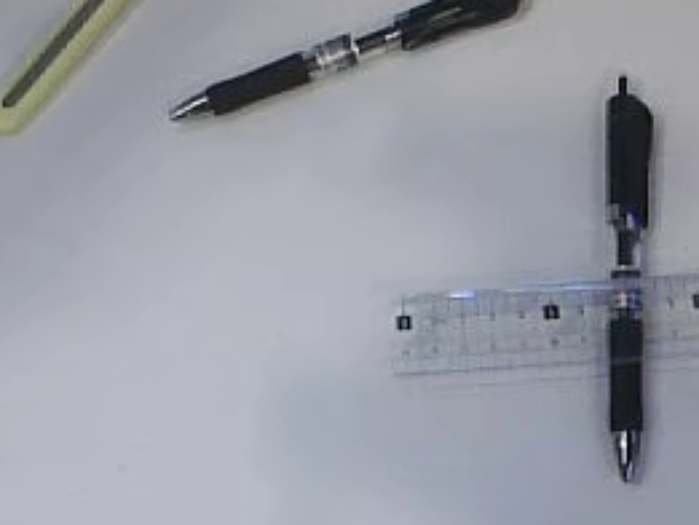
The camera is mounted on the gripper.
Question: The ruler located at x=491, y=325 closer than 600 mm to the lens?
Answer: yes

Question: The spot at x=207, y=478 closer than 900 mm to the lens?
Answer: yes

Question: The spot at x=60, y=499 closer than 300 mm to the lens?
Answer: no

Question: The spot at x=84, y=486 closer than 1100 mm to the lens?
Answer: yes

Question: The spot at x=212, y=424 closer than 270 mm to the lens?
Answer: no

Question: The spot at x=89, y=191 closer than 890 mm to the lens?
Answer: yes

